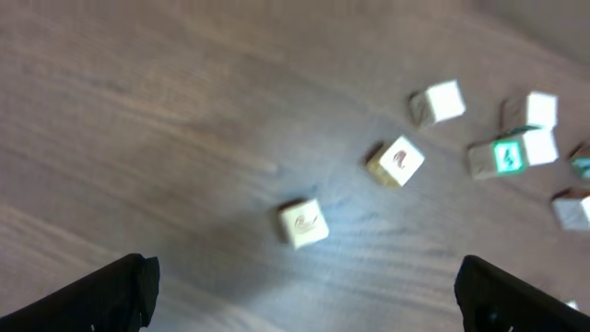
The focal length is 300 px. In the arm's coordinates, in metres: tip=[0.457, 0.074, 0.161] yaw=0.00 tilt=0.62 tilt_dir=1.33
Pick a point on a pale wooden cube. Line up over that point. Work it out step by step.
Pale wooden cube: pixel (301, 217)
Going straight down, the gripper lands at: (262, 232)
Offset right in the image ≈ 0.029 m
Offset up in the image ≈ 0.014 m
Image right, in the arm's axes = (cos(yaw), sin(yaw)) = (cos(0.00), sin(0.00)) = (1.000, 0.000)
Image up, in the arm's axes = (-sin(yaw), cos(yaw)) = (0.000, 1.000)
Move = offset right * image right + offset up * image up = 0.029 * (1.000, 0.000) + 0.014 * (0.000, 1.000) = (0.029, 0.014) m
New position = tip + move = (0.457, 0.074) + (0.029, 0.014) = (0.486, 0.088) m
Distance to move = sqrt(0.029^2 + 0.014^2) = 0.032 m
Lined up to begin with (within 0.02 m)? 0.032 >= 0.02, so no
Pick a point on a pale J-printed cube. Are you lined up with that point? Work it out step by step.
Pale J-printed cube: pixel (437, 104)
Going straight down, the gripper lands at: (262, 232)
Offset right in the image ≈ 0.151 m
Offset up in the image ≈ 0.114 m
Image right, in the arm's axes = (cos(yaw), sin(yaw)) = (cos(0.00), sin(0.00)) = (1.000, 0.000)
Image up, in the arm's axes = (-sin(yaw), cos(yaw)) = (0.000, 1.000)
Move = offset right * image right + offset up * image up = 0.151 * (1.000, 0.000) + 0.114 * (0.000, 1.000) = (0.151, 0.114) m
New position = tip + move = (0.457, 0.074) + (0.151, 0.114) = (0.608, 0.188) m
Distance to move = sqrt(0.151^2 + 0.114^2) = 0.189 m
Lined up (within 0.02 m)? 0.189 >= 0.02, so no
